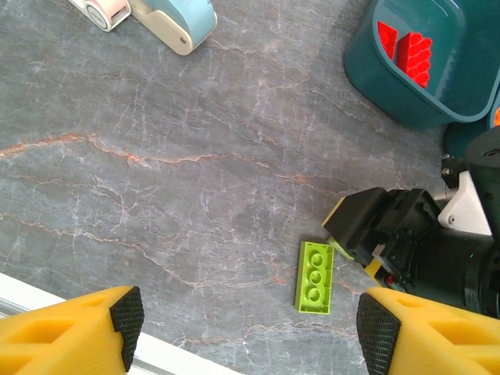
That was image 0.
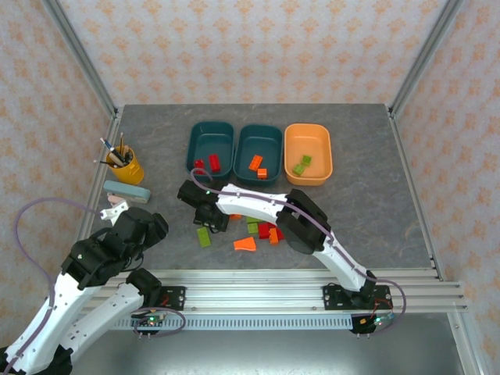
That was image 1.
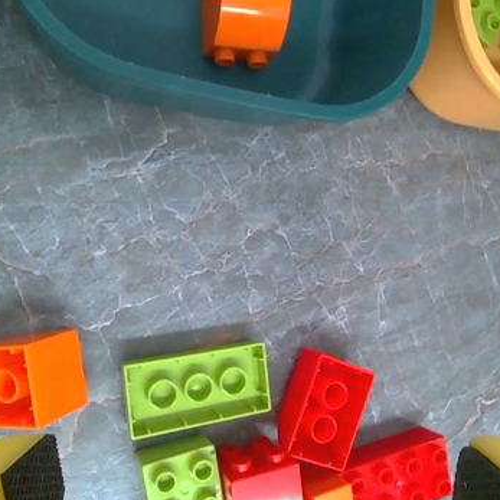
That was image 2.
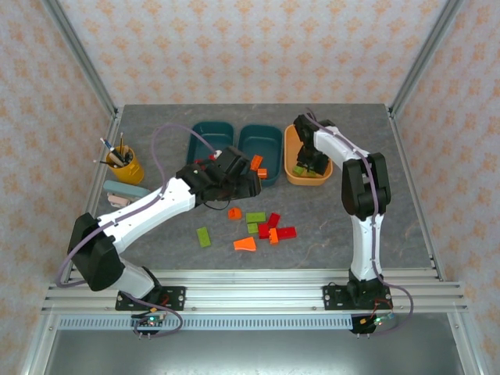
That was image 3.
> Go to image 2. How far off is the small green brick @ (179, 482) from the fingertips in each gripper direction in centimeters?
left by 3.3 centimetres, then down by 11.7 centimetres, then forward by 10.1 centimetres
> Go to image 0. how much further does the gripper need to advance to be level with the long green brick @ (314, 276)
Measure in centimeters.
~15.8 centimetres
